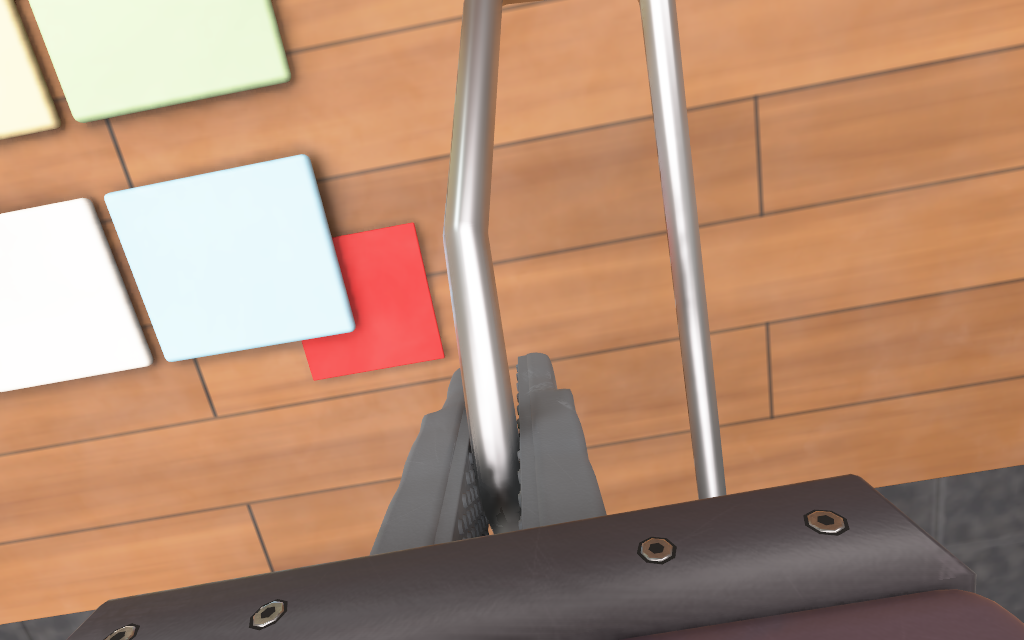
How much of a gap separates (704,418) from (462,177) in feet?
0.463

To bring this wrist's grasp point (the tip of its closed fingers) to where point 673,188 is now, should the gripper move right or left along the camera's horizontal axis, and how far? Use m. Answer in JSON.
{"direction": "right", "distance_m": 0.060}

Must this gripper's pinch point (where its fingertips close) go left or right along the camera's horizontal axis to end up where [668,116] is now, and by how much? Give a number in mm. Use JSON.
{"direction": "right", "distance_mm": 57}

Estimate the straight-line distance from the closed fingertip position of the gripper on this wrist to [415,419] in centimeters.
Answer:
18.6

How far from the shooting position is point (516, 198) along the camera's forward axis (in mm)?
313

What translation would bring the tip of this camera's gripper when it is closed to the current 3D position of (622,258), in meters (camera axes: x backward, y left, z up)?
(-0.139, -0.072, 0.064)

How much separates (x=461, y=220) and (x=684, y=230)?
97mm

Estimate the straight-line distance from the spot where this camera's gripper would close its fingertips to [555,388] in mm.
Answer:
38

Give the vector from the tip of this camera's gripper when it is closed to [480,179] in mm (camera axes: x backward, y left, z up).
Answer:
(52, 6, 62)

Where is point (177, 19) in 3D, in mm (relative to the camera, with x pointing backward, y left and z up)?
(-280, 184, 165)

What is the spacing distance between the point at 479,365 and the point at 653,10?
13.5 centimetres

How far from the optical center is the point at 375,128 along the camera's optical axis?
11.90 inches

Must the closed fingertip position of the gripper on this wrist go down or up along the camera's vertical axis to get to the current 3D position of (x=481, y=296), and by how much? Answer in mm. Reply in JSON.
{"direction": "up", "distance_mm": 31}

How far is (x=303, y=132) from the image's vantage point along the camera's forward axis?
30.3 centimetres

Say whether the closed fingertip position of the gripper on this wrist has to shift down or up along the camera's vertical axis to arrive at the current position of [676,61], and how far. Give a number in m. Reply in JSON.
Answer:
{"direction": "up", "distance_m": 0.113}

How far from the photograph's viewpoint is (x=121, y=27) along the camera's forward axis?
0.920ft

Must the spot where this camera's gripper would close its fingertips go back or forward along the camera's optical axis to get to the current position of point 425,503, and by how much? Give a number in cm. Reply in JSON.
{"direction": "back", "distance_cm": 8.3}

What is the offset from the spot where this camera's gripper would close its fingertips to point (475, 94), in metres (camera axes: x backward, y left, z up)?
(0.046, 0.008, 0.086)

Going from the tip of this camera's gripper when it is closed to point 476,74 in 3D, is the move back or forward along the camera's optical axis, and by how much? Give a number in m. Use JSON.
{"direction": "back", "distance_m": 0.044}

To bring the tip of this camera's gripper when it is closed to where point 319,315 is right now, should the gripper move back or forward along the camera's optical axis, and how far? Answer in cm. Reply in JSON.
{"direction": "forward", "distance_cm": 13.5}
